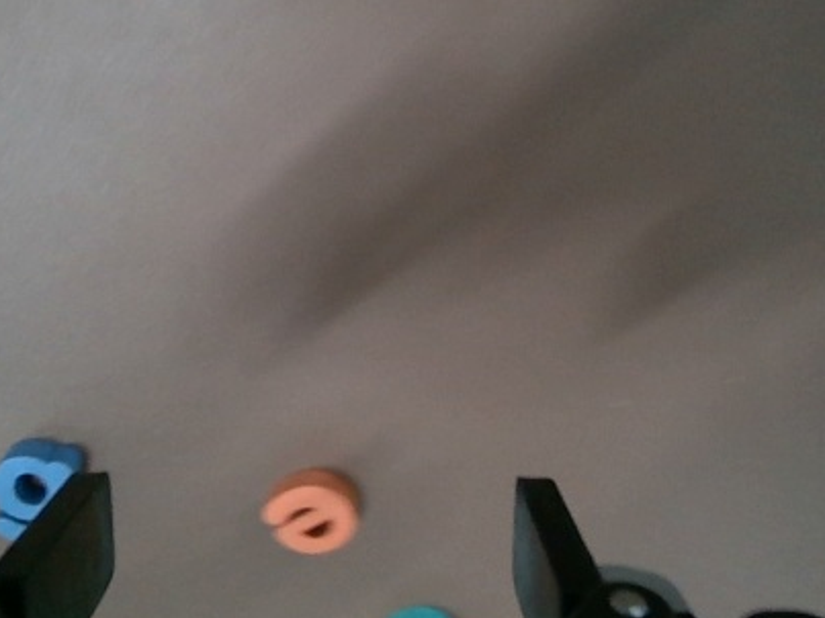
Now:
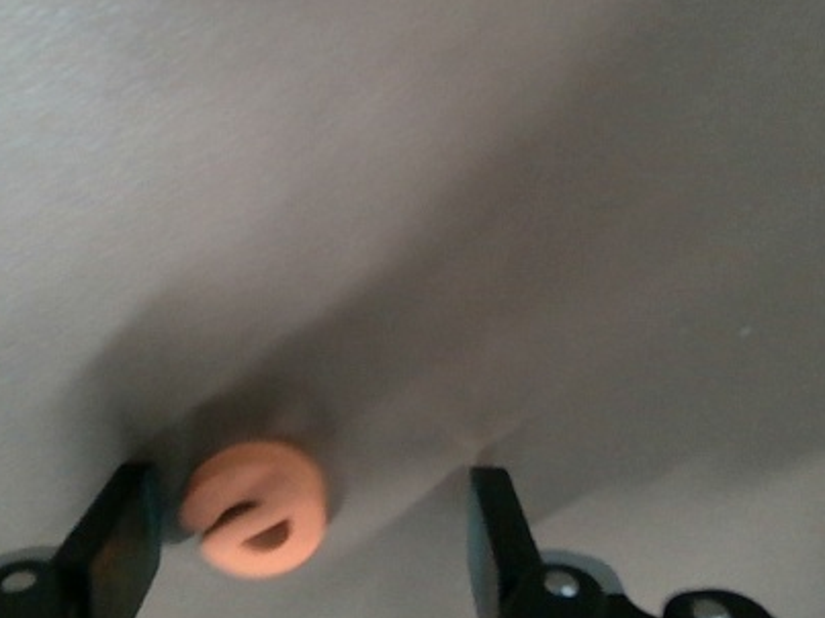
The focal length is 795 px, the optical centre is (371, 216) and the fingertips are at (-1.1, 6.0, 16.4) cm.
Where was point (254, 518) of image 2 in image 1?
[311, 518]
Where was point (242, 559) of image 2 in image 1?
[301, 543]
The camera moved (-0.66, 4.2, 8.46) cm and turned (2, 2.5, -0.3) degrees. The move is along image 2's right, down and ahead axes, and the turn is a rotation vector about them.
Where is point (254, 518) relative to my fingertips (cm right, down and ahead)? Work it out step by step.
In image 1: (311, 518)
Lens distortion: small
Without the rotation = (311, 518) rotated by (-2, -2.5, 0.3) degrees = (273, 551)
Parallax in y = 551 − 518 = 33 px
Pixels from centre = 551 − 216 = 335 px
Depth = (focal length × move down − pixels from centre × move ahead) ÷ parallax = (795 × 4.2 − 335 × 8.46) ÷ 33 = (3339 − 2834.1) ÷ 33 = 504.9 ÷ 33 = 15.3 cm
Right of the camera = (x − centre x) × depth ÷ focal length = (254 − 371) × 15.3 ÷ 795 = -2.3 cm
Down from the camera = (y − centre y) × depth ÷ focal length = (518 − 216) × 15.3 ÷ 795 = 5.8 cm
Offset = (right, down, depth) − fingertips = (-2.3, 5.8, 15.3) − (-1.1, 6.0, 16.4) = (-1.2, -0.2, -1.1) cm
Between the fingers? yes
